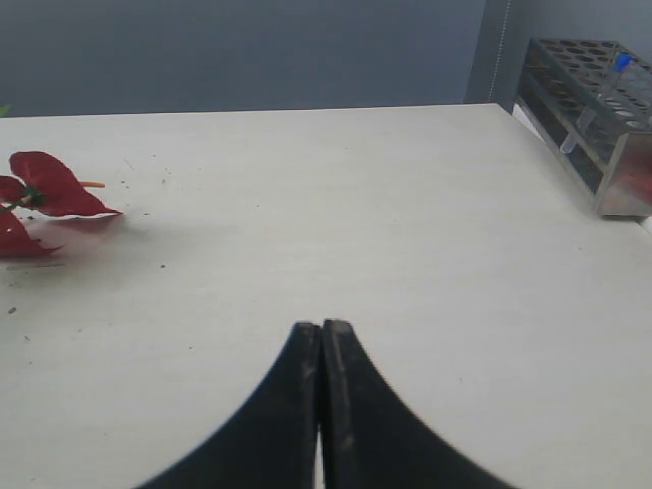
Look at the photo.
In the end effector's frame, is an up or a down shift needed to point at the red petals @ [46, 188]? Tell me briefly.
You'd move down.

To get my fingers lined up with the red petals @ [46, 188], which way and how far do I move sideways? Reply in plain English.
21.8 cm to the left to line up with the red petals @ [46, 188].

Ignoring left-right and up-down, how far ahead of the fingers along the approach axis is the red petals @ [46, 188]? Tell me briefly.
Looks like 28.9 cm.

